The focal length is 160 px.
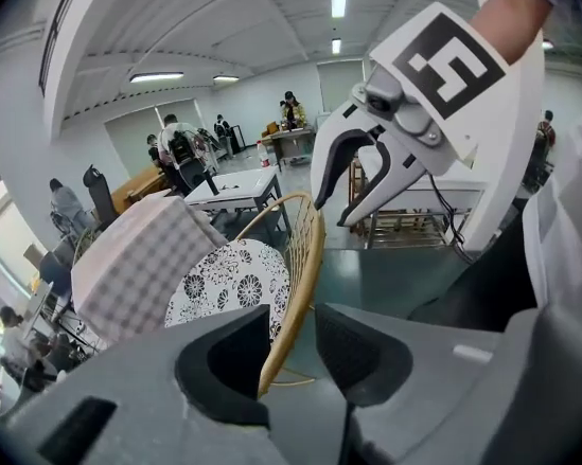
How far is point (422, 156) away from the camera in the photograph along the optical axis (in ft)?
0.32

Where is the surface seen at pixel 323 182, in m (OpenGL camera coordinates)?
(0.034, 0.051, -0.157)

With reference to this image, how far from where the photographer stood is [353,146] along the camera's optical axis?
0.489ft

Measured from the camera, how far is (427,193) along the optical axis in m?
0.68

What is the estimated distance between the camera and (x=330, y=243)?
1546mm

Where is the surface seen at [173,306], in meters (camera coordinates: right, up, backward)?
(-0.377, -0.241, -0.424)

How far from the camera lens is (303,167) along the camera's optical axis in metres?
3.13

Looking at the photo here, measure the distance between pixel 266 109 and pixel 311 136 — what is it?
3506 mm

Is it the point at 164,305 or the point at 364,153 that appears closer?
the point at 164,305

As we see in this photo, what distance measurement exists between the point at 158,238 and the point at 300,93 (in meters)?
6.08

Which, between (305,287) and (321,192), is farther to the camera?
(321,192)

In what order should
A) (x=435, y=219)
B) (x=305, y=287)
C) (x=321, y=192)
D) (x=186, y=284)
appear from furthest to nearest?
(x=435, y=219)
(x=186, y=284)
(x=321, y=192)
(x=305, y=287)

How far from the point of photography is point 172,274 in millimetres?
604

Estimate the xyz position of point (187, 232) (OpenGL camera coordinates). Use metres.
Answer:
(-0.487, -0.003, -0.676)

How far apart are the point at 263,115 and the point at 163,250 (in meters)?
6.20

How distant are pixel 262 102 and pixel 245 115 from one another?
2.826ft

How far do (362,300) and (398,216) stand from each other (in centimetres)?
62.4

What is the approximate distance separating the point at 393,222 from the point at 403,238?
35.3cm

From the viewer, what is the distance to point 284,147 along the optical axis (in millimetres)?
3103

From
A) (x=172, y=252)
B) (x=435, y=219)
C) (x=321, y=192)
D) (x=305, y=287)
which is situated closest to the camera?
(x=305, y=287)

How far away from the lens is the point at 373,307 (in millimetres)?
753

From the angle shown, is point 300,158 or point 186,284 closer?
point 186,284

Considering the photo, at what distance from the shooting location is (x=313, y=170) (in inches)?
6.24
